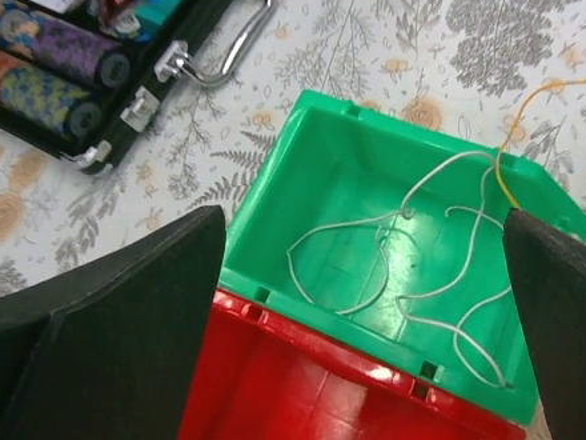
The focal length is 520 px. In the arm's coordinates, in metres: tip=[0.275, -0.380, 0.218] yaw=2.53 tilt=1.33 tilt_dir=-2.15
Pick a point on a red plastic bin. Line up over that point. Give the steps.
Red plastic bin: pixel (287, 399)
Going straight down, the gripper lands at: (405, 322)
Gap right in the image ≈ -0.072 m
Gap up in the image ≈ -0.045 m
Image right, in the arm's axes = (cos(yaw), sin(yaw)) = (cos(2.53), sin(2.53)) = (-0.819, 0.574)
Image up, in the arm's axes = (-sin(yaw), cos(yaw)) = (-0.574, -0.819)
Move = gap right · image right + gap up · image up = -0.072 · (-0.819, 0.574) + (-0.045) · (-0.574, -0.819) = (0.085, -0.004) m
Target = tip + move = (0.275, -0.380) + (0.085, -0.004) = (0.360, -0.384) m
Distance to move = √(0.085² + (-0.004)²) = 0.085 m
Lined up before moving (within 0.02 m)? 0.085 ≥ 0.02, so no
